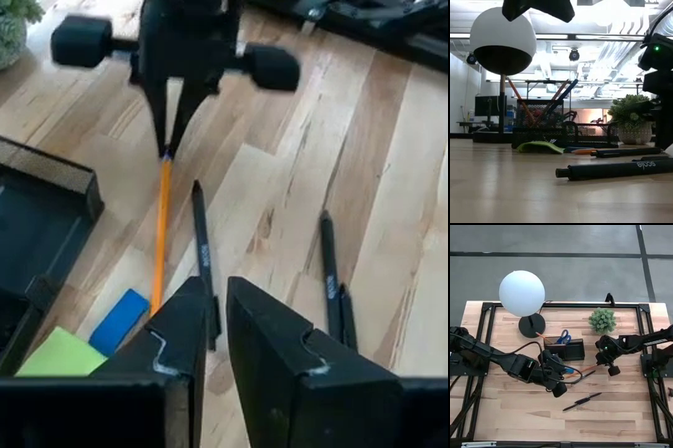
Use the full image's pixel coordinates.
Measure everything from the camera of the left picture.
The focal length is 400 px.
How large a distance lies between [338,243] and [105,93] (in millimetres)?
265

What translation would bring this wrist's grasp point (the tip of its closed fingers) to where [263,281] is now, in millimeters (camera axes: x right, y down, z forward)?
(31, 26, 216)

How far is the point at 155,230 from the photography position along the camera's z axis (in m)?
0.33

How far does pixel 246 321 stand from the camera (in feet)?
0.27

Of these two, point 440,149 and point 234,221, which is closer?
point 234,221

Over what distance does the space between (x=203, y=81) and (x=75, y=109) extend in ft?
0.51

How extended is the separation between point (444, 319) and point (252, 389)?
1.009ft

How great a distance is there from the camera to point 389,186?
1.282 feet

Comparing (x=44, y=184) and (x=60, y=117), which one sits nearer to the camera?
(x=44, y=184)

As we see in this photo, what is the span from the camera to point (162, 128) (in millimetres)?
332

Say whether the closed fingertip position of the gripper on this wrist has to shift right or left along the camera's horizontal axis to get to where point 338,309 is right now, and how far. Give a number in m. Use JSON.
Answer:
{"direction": "right", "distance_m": 0.088}

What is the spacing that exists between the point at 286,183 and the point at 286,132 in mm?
61

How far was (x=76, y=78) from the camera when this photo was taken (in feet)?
1.31

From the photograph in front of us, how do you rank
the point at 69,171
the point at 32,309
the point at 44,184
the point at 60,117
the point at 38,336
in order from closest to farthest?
the point at 32,309 < the point at 38,336 < the point at 69,171 < the point at 44,184 < the point at 60,117

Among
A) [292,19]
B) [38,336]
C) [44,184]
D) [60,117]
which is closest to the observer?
[38,336]

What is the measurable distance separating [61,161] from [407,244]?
0.971 feet

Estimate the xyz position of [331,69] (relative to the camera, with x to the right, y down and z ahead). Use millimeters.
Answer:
(118, -169, 457)

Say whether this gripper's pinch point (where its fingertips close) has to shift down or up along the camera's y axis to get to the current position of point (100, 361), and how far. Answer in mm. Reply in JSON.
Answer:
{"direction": "down", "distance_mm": 77}

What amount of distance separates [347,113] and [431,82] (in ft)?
0.39

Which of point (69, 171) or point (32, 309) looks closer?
point (32, 309)

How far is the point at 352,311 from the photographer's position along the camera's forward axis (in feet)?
1.07

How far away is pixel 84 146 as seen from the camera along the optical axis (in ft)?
1.19

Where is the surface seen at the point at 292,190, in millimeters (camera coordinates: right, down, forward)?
(62, -30, 372)

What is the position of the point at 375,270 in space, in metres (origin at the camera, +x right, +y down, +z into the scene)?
(0.124, 0.039, 0.345)

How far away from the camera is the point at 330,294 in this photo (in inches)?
12.81

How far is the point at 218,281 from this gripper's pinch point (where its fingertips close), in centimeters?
21.2

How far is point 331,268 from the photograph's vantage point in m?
0.34
